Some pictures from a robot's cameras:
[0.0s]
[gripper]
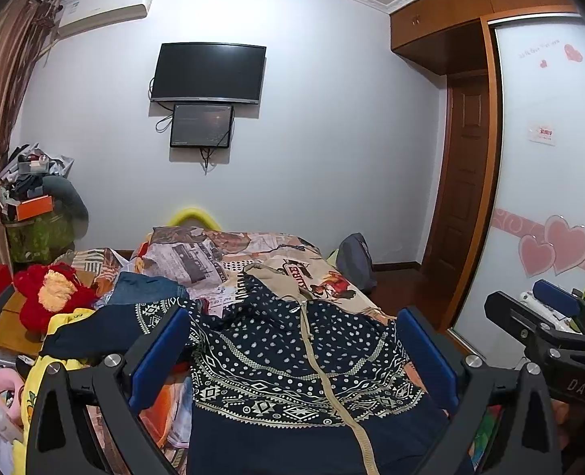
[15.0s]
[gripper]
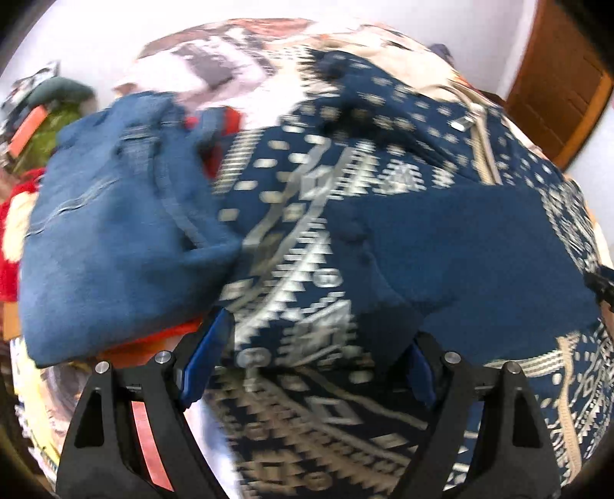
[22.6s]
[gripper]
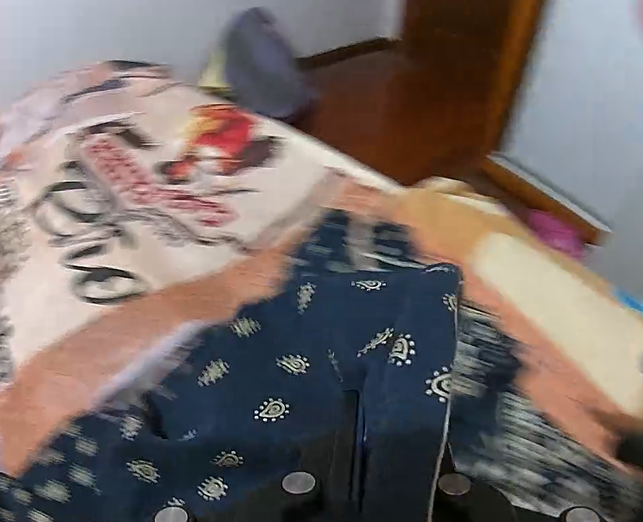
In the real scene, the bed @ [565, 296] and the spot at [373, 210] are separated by 19 cm, point to point.
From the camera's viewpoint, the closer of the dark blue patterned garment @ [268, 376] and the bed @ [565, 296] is the dark blue patterned garment.
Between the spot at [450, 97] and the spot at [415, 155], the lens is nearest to the spot at [415, 155].
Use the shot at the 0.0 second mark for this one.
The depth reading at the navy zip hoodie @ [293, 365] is 44 cm.
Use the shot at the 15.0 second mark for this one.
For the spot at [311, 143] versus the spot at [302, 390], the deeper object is the spot at [311, 143].
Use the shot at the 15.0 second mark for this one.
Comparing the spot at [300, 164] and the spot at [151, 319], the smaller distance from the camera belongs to the spot at [151, 319].
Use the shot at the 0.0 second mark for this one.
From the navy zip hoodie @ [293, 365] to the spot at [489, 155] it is 131 cm.
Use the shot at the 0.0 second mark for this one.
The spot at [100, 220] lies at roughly 138 cm from the camera.
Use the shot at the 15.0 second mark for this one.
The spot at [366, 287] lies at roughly 12 cm from the camera.
